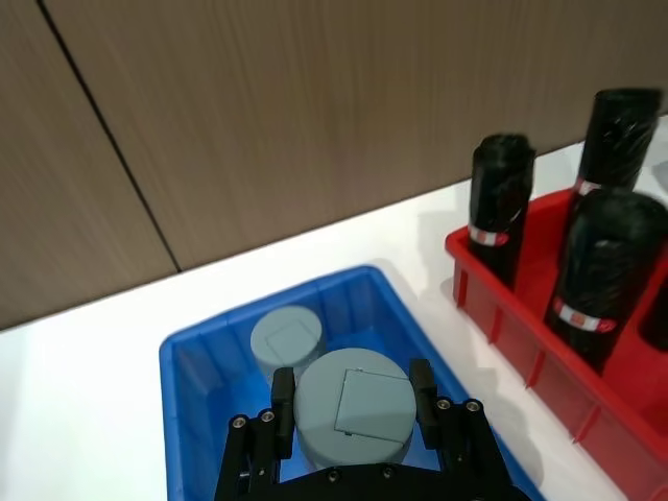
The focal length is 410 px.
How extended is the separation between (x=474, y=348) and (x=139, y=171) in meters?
0.34

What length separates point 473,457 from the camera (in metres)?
0.14

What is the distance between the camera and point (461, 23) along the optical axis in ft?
1.38

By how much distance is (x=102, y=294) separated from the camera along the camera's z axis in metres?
0.45

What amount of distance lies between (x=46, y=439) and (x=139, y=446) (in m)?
0.08

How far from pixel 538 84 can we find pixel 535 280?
0.26 m

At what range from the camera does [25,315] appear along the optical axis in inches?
16.79

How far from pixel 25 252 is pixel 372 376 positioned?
1.261ft

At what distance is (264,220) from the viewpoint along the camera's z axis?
0.47 meters

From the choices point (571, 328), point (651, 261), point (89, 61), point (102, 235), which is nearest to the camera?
point (651, 261)

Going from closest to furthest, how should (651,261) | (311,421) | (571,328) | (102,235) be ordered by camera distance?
(311,421), (651,261), (571,328), (102,235)

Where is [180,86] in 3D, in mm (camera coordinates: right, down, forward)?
(-137, -140, 360)

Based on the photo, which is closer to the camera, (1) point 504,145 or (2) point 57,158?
(1) point 504,145

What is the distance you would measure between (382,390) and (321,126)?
1.057 ft

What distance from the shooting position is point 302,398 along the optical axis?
0.17m

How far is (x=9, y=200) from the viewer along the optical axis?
360mm

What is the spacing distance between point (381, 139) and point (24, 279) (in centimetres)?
39.6

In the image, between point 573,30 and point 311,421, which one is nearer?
point 311,421

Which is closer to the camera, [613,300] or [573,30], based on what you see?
[613,300]

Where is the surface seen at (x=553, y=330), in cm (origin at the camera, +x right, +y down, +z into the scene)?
(14.1, 5.5, 26.4)

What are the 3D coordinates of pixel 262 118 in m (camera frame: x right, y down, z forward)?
(-0.072, -0.124, 0.402)

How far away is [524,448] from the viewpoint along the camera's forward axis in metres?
0.28

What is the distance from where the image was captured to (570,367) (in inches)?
9.53
